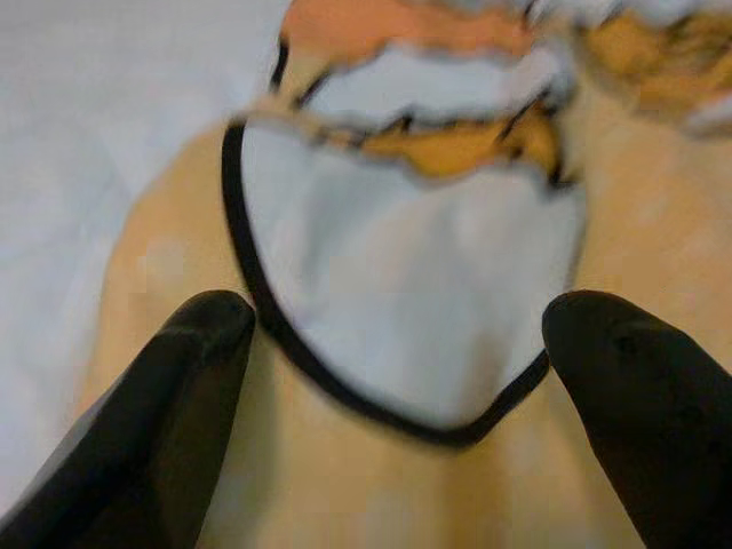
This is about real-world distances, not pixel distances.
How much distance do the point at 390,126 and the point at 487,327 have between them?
5.02 inches

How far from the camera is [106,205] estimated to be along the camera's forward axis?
221 mm

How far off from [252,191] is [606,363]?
0.095m

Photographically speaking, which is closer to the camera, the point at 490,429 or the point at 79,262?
the point at 490,429

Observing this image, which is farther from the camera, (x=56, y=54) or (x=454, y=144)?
(x=56, y=54)

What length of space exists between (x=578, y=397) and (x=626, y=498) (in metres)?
0.019

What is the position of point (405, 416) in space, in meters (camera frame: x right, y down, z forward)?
(0.009, 0.032, 0.103)

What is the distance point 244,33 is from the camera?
321 mm

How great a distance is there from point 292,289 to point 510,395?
6.1cm

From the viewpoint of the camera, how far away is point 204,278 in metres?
0.112

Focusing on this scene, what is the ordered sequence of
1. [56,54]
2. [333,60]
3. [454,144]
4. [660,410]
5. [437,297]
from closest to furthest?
[660,410] < [437,297] < [454,144] < [333,60] < [56,54]

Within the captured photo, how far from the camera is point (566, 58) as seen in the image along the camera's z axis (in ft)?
0.779

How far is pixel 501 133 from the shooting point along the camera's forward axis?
19.6 cm

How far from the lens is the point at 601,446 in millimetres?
85

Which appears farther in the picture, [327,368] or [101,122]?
[101,122]

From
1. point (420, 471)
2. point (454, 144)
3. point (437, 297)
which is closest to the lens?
point (420, 471)

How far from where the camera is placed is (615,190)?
0.575ft

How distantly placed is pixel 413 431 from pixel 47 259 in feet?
0.602

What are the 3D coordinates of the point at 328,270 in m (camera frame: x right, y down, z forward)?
(-0.009, 0.000, 0.121)

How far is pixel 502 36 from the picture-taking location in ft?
0.861

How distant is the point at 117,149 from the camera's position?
25.0 cm

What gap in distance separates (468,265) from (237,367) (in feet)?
0.251

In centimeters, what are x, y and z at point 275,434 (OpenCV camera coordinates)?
(-1.9, 3.4, 9.7)
